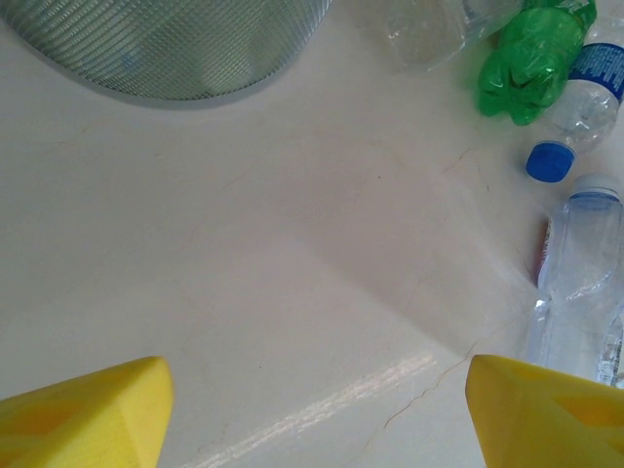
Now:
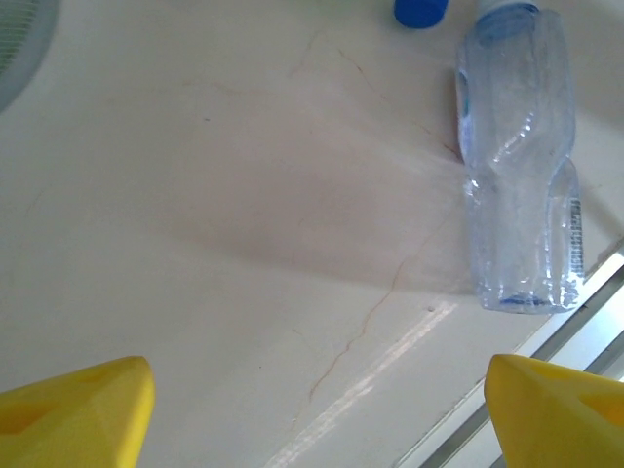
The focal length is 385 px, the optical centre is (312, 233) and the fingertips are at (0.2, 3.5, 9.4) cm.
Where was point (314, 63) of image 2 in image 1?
[461, 170]
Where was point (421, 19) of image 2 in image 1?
[546, 176]
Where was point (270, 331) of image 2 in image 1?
[373, 360]
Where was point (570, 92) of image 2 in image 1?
out of view
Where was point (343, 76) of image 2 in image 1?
[477, 188]
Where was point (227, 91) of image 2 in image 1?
[399, 162]
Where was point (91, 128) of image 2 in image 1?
[295, 145]
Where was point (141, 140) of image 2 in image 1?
[328, 171]
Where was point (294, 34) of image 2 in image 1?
[454, 143]
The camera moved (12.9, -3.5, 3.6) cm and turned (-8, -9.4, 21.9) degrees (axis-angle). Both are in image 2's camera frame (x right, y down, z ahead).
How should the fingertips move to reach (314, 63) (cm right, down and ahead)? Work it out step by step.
Match in image 1: (461, 170)
Lens distortion: small
With the camera's turn undone = (461, 170) rotated by (8, 9.4, -21.9) degrees = (496, 36)
Disparity in x = 496 - 314 = 182 px
Pixels from centre = 496 - 312 = 184 px
Depth = (focal length * move right - pixels from centre * move ahead) / disparity = (385 * 12.9 - 184 * 3.6) / 182 = (4966.5 - 662.4) / 182 = 4304.1 / 182 = 23.6 cm
Right of the camera = (x - centre x) * depth / focal length = (314 - 312) * 23.6 / 385 = 0.1 cm
Down from the camera = (y - centre y) * depth / focal length = (63 - 233) * 23.6 / 385 = -10.4 cm
From the fingertips = (right, down, depth) - fingertips = (0.1, -10.4, 23.6) - (0.2, 3.5, 9.4) = (-0.1, -13.9, 14.2) cm
Between the fingers? no
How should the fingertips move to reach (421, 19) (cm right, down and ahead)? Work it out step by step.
Match in image 1: (546, 176)
Lens distortion: small
With the camera's turn undone = (546, 176) rotated by (8, 9.4, -21.9) degrees = (599, -3)
Disparity in x = 599 - 421 = 178 px
Pixels from centre = 599 - 312 = 287 px
Depth = (focal length * move right - pixels from centre * move ahead) / disparity = (385 * 12.9 - 287 * 3.6) / 178 = (4966.5 - 1033.2) / 178 = 3933.3 / 178 = 22.1 cm
Right of the camera = (x - centre x) * depth / focal length = (421 - 312) * 22.1 / 385 = 6.3 cm
Down from the camera = (y - centre y) * depth / focal length = (19 - 233) * 22.1 / 385 = -12.3 cm
From the fingertips = (right, down, depth) - fingertips = (6.3, -12.3, 22.1) - (0.2, 3.5, 9.4) = (6.1, -15.8, 12.7) cm
Between the fingers? no
